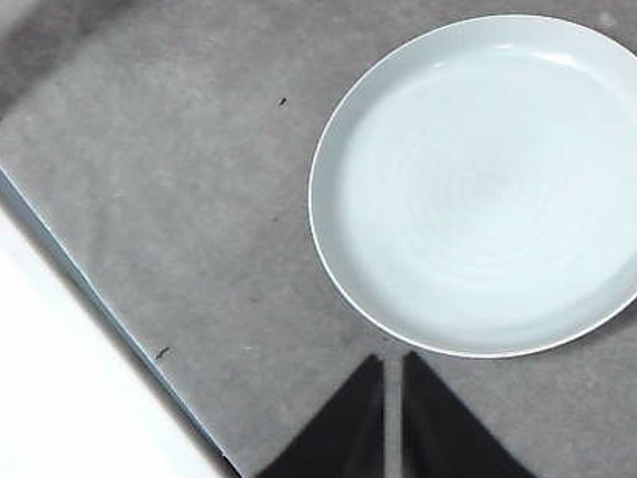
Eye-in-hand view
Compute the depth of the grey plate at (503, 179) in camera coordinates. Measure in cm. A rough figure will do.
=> 35 cm
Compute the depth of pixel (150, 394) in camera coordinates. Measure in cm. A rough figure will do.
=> 38 cm
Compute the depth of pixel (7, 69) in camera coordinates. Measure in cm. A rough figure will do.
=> 51 cm
